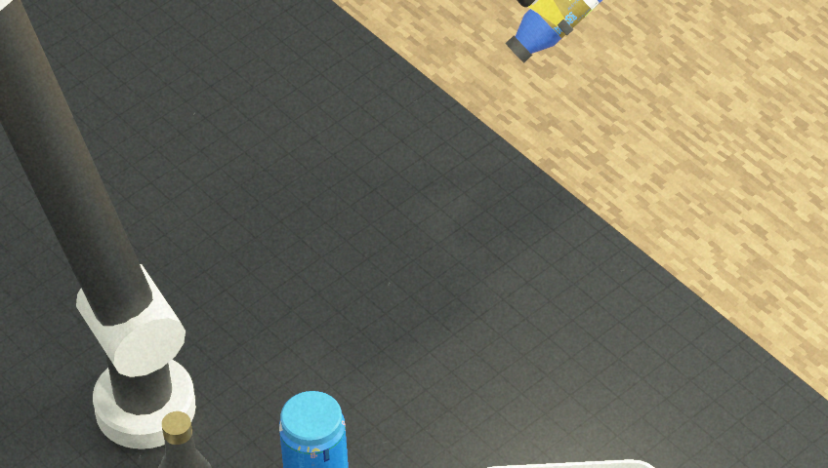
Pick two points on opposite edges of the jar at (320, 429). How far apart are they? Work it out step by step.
Actual size ≈ 6.9 cm
Edges: (279, 433), (344, 428)
Size in pixels = √((344 - 279)² + (433 - 428)²) = 65 px
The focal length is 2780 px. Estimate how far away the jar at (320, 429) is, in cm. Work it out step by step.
Distance = focal length · actual size / size in pixels = 2780 · 6.9 / 65 = 295.1 cm
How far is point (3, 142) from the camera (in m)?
3.395
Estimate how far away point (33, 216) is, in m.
3.317
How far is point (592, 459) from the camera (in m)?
3.066
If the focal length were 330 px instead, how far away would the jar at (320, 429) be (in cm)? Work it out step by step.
Distance = focal length · actual size / size in pixels = 330 · 6.9 / 65 = 35.0 cm
